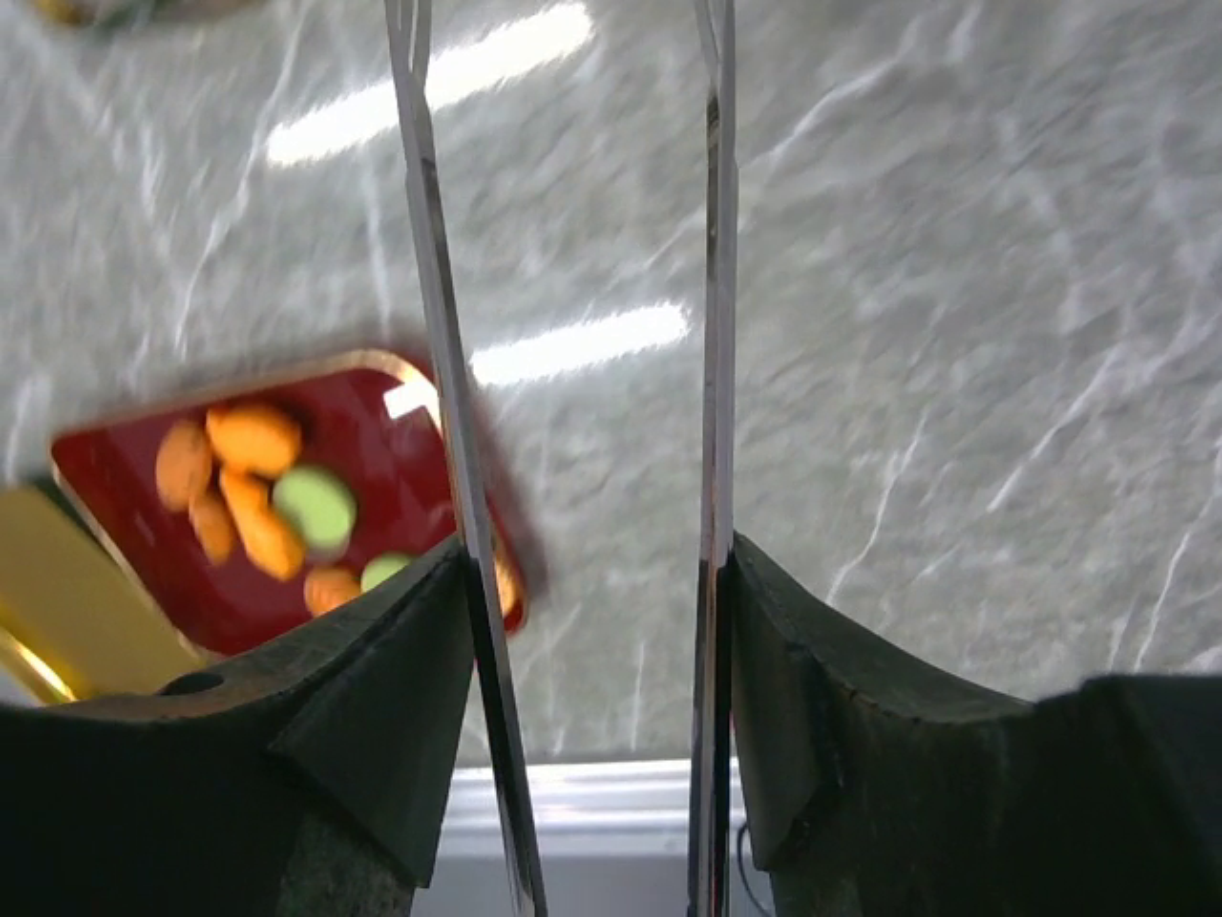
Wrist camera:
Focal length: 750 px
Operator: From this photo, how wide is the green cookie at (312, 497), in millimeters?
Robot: 44 mm, roughly.
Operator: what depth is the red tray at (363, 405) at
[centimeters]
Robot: 35.3 cm from the camera.
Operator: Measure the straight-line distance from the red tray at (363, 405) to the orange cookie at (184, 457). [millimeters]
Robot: Around 110 mm, point to point.
